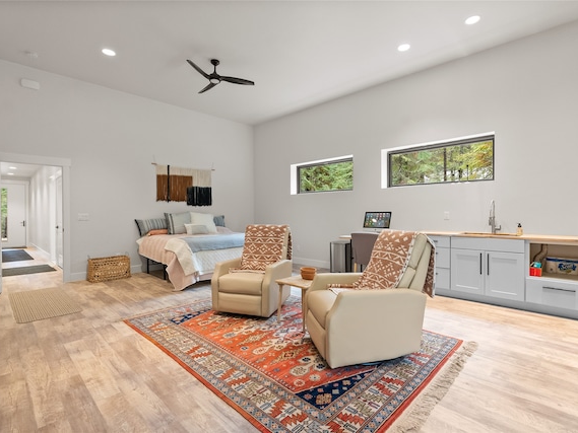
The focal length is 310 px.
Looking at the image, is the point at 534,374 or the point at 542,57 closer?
the point at 534,374

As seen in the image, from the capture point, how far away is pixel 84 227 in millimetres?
5218

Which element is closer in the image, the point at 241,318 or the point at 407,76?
the point at 241,318

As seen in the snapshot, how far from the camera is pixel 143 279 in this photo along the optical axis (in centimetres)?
513

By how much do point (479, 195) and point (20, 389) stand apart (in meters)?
4.86

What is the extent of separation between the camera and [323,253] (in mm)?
6006

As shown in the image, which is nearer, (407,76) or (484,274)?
(484,274)

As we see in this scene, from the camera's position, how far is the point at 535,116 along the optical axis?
11.7 feet

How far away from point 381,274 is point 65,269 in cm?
499

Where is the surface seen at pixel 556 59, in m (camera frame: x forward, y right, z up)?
(3.44, 3.06, 1.80)

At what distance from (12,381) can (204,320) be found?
4.72ft

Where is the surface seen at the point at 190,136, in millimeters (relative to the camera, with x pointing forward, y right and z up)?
(6472, -2038, 1666)

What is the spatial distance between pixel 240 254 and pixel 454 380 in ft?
11.6

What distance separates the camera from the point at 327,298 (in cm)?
234

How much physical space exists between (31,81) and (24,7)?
1.78 m

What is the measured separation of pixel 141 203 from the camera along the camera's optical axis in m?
5.86

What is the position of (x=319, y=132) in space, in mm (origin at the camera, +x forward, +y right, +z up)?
(6040, 604, 1653)

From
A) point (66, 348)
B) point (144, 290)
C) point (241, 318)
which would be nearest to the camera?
point (66, 348)

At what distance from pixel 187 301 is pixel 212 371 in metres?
1.85

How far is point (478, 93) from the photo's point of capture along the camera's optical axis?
13.1 ft

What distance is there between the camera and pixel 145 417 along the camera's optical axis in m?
1.70

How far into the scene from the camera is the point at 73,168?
5092mm

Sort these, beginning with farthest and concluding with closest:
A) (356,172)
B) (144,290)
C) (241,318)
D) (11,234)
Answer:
(11,234), (356,172), (144,290), (241,318)
